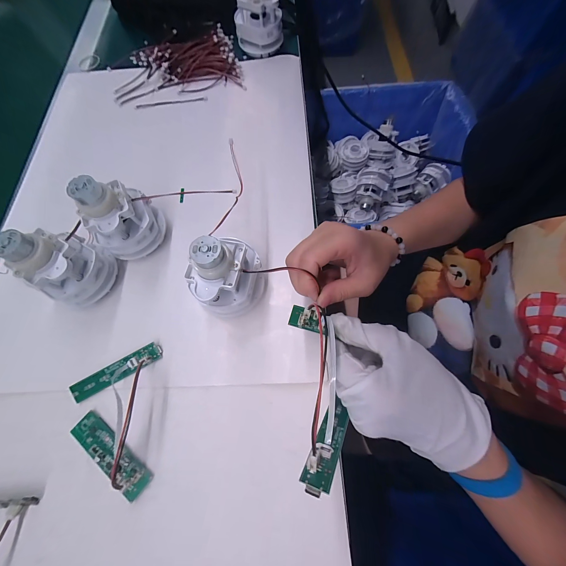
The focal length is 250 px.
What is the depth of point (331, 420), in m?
0.166
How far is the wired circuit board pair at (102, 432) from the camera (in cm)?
21.7
